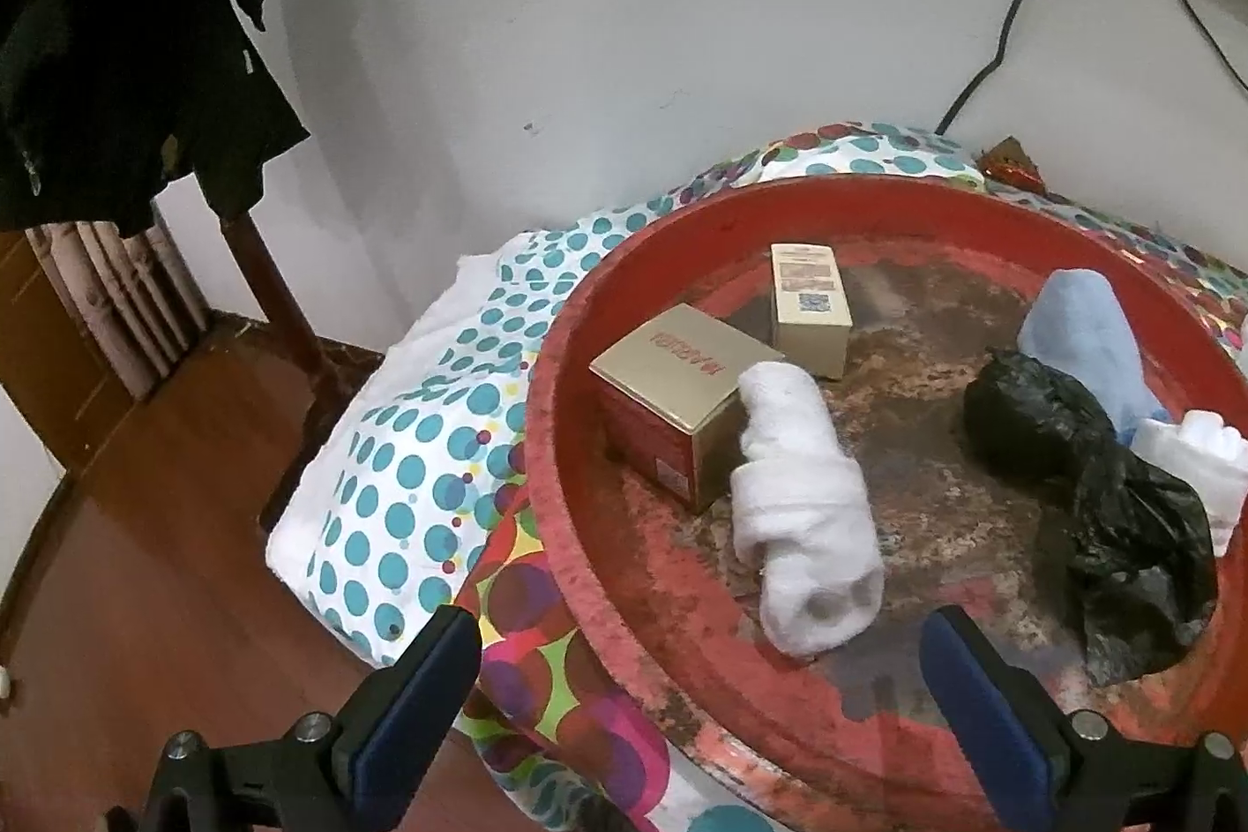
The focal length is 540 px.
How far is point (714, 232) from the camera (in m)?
0.26
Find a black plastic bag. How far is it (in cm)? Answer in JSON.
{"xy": [1081, 475], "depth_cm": 14.2}
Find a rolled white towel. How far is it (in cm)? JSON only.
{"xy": [800, 511], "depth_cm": 12.6}
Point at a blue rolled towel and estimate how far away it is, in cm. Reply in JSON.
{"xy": [1081, 342], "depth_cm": 18.5}
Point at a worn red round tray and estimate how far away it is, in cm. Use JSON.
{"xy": [561, 423], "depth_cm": 16.6}
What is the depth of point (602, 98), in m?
0.47
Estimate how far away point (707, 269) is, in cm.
26.6
